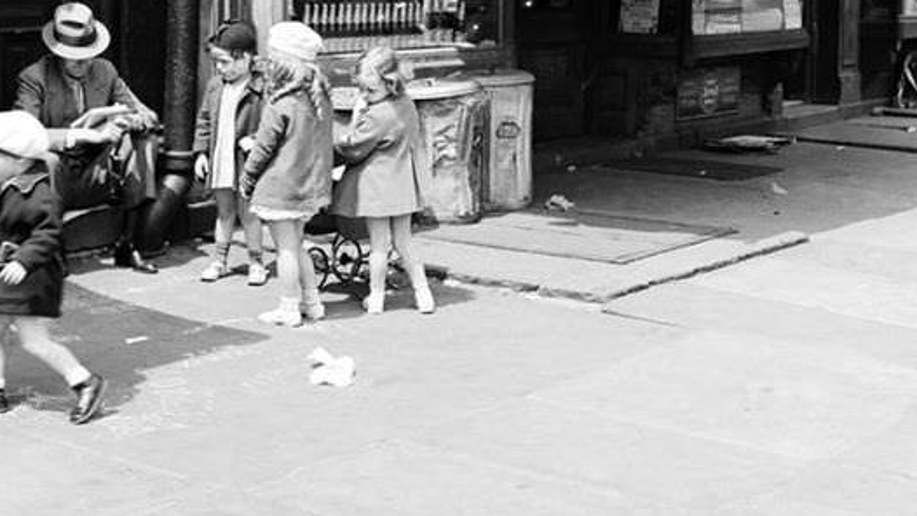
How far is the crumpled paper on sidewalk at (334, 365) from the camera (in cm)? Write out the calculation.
Edges: (308, 367), (356, 367)
Physical size: about 19.8 cm
Size in pixels = 356 - 308 = 48 px
Focal length: about 1590 px
Distance = focal length * physical size / size in pixels = 1590 * 19.8 / 48 = 655.9 cm
